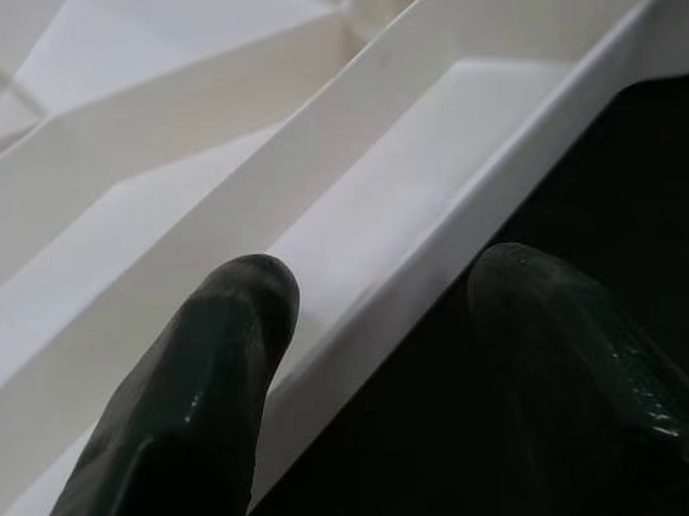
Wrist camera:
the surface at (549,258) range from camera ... 9 cm
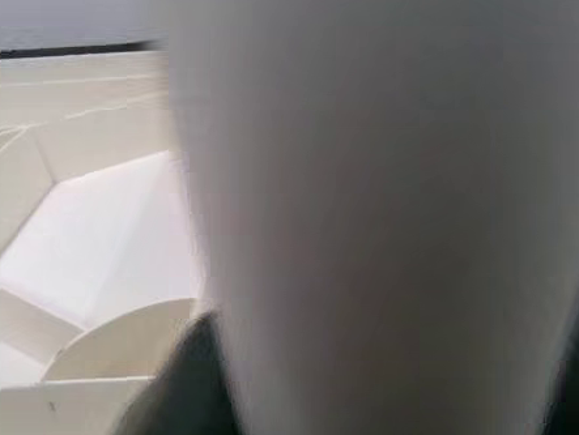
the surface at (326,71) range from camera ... 5 cm
